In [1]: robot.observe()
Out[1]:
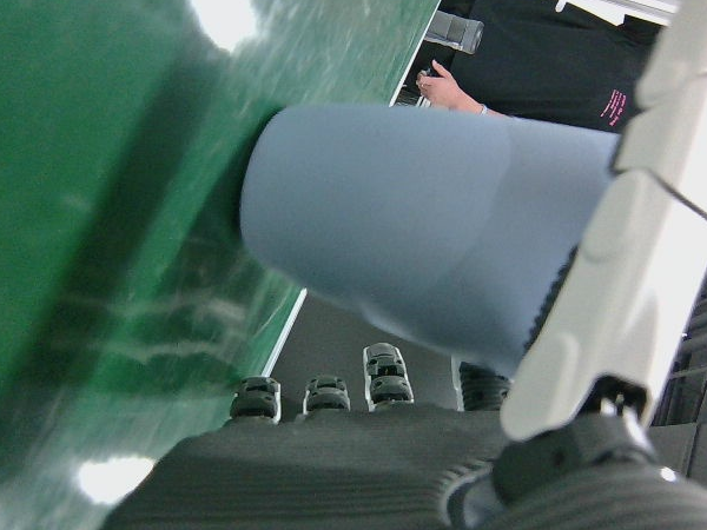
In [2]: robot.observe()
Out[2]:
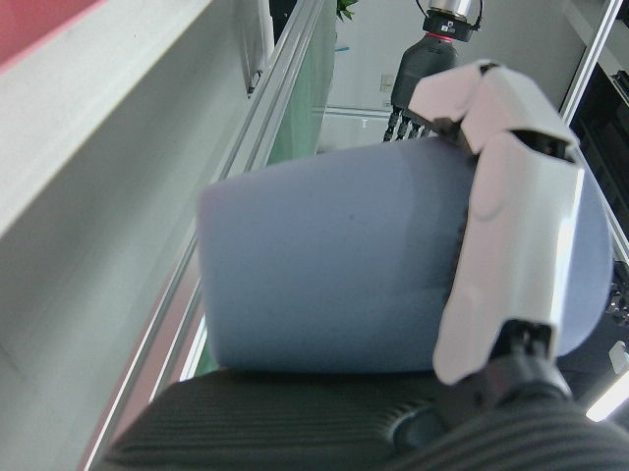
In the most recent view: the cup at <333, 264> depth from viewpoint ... 112 mm
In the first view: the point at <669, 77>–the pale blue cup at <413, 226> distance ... 64 mm
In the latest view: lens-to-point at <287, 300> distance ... 114 mm
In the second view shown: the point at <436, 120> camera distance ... 126 mm
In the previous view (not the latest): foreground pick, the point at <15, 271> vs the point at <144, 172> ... the point at <15, 271>
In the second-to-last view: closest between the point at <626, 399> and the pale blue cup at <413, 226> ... the point at <626, 399>
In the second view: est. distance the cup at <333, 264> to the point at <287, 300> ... 15 mm
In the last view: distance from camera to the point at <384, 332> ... 113 mm
